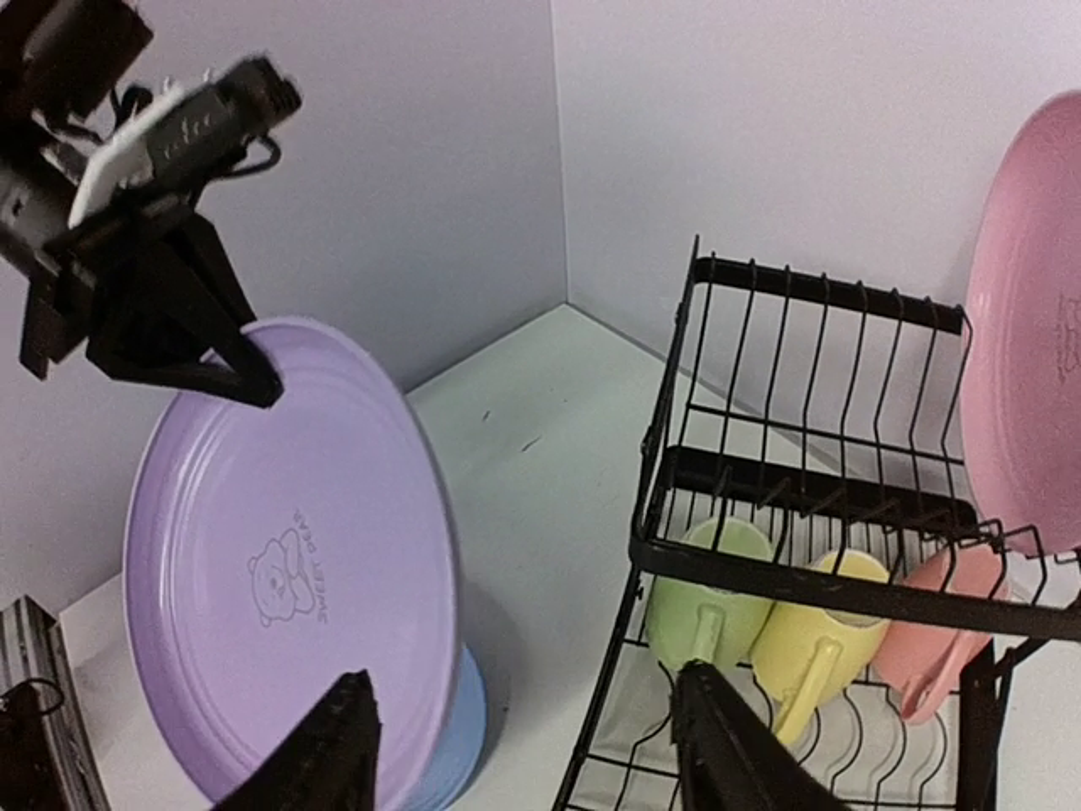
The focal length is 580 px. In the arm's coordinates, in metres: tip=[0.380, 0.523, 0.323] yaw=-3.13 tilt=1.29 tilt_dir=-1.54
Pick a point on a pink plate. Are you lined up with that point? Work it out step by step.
Pink plate: pixel (1031, 323)
Spot straight below the gripper: below the image
Gap right in the image ≈ 0.258 m
Gap up in the image ≈ 0.151 m
Image right, in the arm's axes = (cos(yaw), sin(yaw)) = (cos(-3.13), sin(-3.13)) = (-1.000, -0.012)
Image up, in the arm's axes = (-sin(yaw), cos(yaw)) = (0.012, -1.000)
Move = gap right × image right + gap up × image up = 0.258 × (-1.000, -0.012) + 0.151 × (0.012, -1.000) = (-0.256, -0.154) m
Goal = tip + move = (0.380, 0.523) + (-0.256, -0.154) = (0.124, 0.369) m
Distance to move = √((-0.256)² + (-0.154)²) = 0.299 m
Lined up (within 0.02 m)? 0.299 ≥ 0.02, so no
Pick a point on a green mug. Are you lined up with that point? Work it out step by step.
Green mug: pixel (710, 610)
Spot straight below the gripper: below the image
Gap right in the image ≈ 0.091 m
Gap up in the image ≈ 0.111 m
Image right, in the arm's axes = (cos(yaw), sin(yaw)) = (cos(-3.13), sin(-3.13)) = (-1.000, -0.012)
Image up, in the arm's axes = (-sin(yaw), cos(yaw)) = (0.012, -1.000)
Move = gap right × image right + gap up × image up = 0.091 × (-1.000, -0.012) + 0.111 × (0.012, -1.000) = (-0.090, -0.112) m
Goal = tip + move = (0.380, 0.523) + (-0.090, -0.112) = (0.290, 0.411) m
Distance to move = √((-0.090)² + (-0.112)²) = 0.144 m
Lined up (within 0.02 m)? 0.144 ≥ 0.02, so no
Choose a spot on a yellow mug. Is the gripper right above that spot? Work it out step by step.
Yellow mug: pixel (828, 627)
Spot straight below the gripper: below the image
Gap right in the image ≈ 0.159 m
Gap up in the image ≈ 0.088 m
Image right, in the arm's axes = (cos(yaw), sin(yaw)) = (cos(-3.13), sin(-3.13)) = (-1.000, -0.012)
Image up, in the arm's axes = (-sin(yaw), cos(yaw)) = (0.012, -1.000)
Move = gap right × image right + gap up × image up = 0.159 × (-1.000, -0.012) + 0.088 × (0.012, -1.000) = (-0.158, -0.090) m
Goal = tip + move = (0.380, 0.523) + (-0.158, -0.090) = (0.222, 0.433) m
Distance to move = √((-0.158)² + (-0.090)²) = 0.182 m
Lined up (within 0.02 m)? 0.182 ≥ 0.02, so no
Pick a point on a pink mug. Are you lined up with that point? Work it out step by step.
Pink mug: pixel (938, 642)
Spot straight below the gripper: below the image
Gap right in the image ≈ 0.248 m
Gap up in the image ≈ 0.071 m
Image right, in the arm's axes = (cos(yaw), sin(yaw)) = (cos(-3.13), sin(-3.13)) = (-1.000, -0.012)
Image up, in the arm's axes = (-sin(yaw), cos(yaw)) = (0.012, -1.000)
Move = gap right × image right + gap up × image up = 0.248 × (-1.000, -0.012) + 0.071 × (0.012, -1.000) = (-0.247, -0.074) m
Goal = tip + move = (0.380, 0.523) + (-0.247, -0.074) = (0.133, 0.449) m
Distance to move = √((-0.247)² + (-0.074)²) = 0.258 m
Lined up (within 0.02 m)? 0.258 ≥ 0.02, so no
